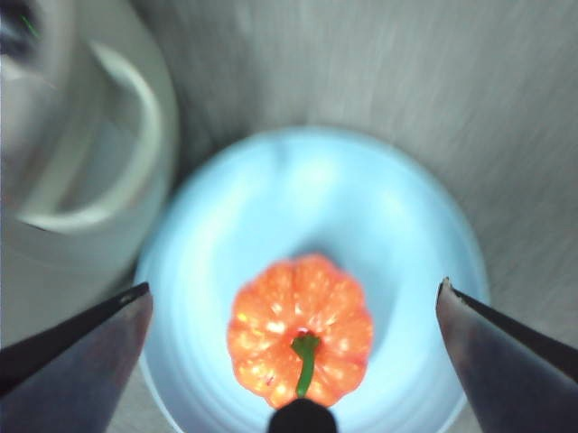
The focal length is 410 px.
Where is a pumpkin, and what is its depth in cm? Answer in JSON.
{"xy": [300, 333], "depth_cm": 19.8}
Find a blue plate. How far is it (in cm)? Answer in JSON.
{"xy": [287, 193], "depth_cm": 26.7}
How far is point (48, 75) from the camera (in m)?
0.142
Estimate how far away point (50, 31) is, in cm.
14.1
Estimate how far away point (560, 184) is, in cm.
26.2
